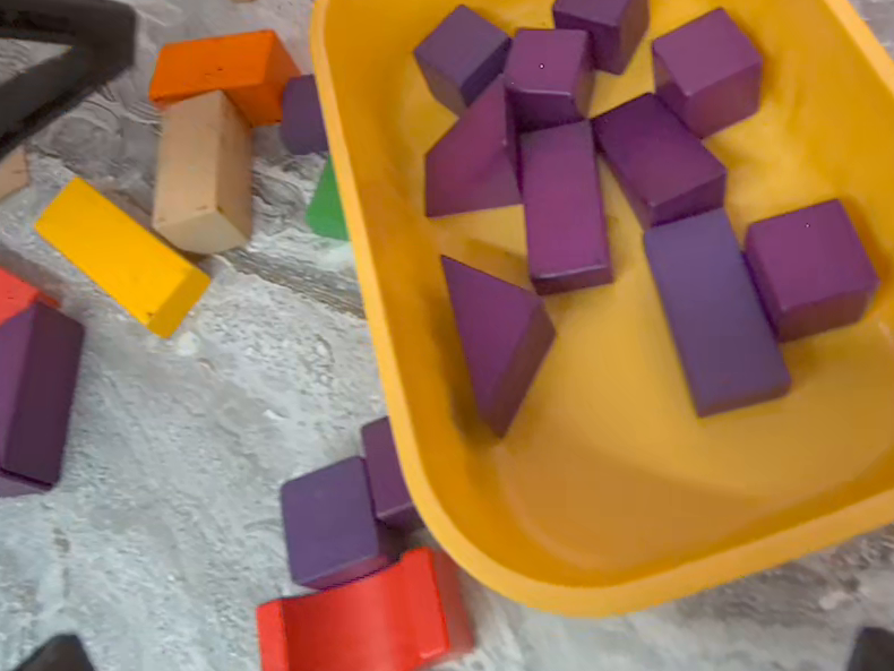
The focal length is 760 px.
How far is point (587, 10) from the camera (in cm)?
29.9
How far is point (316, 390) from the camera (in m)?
0.29
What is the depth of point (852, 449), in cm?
23.1
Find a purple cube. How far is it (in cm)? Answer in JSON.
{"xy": [707, 68], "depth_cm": 27.2}
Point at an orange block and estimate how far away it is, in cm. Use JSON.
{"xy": [240, 63], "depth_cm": 34.1}
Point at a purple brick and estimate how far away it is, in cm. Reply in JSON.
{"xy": [707, 290], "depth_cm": 25.2}
